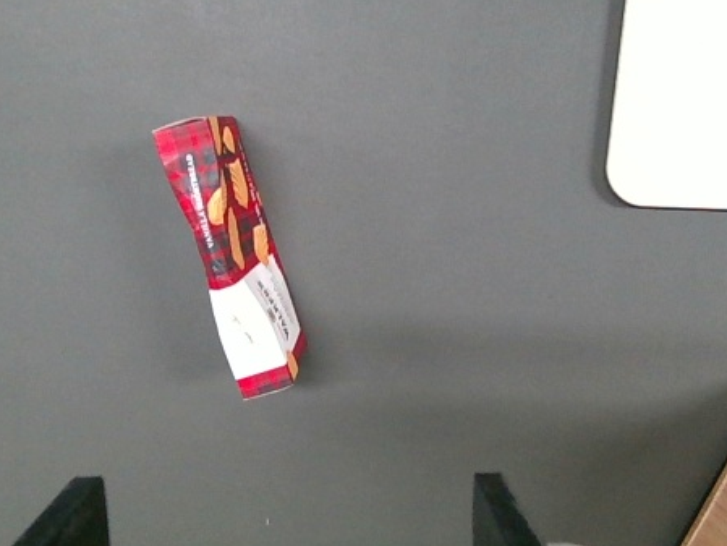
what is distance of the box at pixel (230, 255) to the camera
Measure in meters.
It's 0.472m away.

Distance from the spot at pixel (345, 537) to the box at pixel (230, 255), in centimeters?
roughly 32.1cm

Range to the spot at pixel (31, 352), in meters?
Somewhere near 0.566m.

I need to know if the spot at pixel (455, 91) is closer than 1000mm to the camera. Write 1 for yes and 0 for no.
1

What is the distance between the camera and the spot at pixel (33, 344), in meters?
Around 0.564m.

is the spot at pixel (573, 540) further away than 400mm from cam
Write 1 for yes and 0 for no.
1

